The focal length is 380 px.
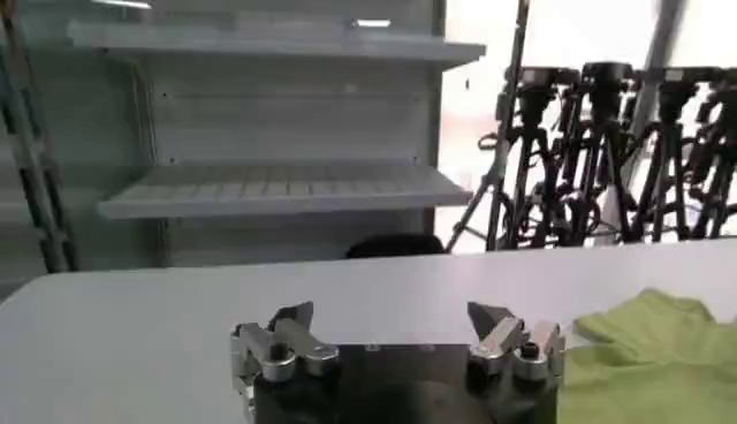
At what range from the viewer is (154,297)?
393 mm

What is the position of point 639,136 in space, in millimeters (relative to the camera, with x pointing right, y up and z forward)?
(1010, 300, 1410)

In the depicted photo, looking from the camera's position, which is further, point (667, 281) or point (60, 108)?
point (60, 108)

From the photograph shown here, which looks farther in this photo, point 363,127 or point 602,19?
point 602,19

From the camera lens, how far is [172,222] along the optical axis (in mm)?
1218

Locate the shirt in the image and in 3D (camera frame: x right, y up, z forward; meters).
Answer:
(645, 358), at (0.238, -0.123, 0.326)

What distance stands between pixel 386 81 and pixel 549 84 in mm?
488

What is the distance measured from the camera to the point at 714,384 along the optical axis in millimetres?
302

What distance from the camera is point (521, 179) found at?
1.16 metres

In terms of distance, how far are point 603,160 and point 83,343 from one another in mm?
1534

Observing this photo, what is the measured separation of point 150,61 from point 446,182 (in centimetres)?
92.4

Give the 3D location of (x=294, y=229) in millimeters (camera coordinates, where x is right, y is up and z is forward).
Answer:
(-257, -44, 1296)

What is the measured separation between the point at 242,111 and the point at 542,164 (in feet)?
3.02

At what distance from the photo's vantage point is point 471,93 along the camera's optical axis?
1.37 meters

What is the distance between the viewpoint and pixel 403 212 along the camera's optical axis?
1.36m

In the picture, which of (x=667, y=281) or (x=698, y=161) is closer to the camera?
(x=667, y=281)

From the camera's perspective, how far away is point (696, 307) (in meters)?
0.41

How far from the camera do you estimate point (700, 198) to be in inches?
49.35
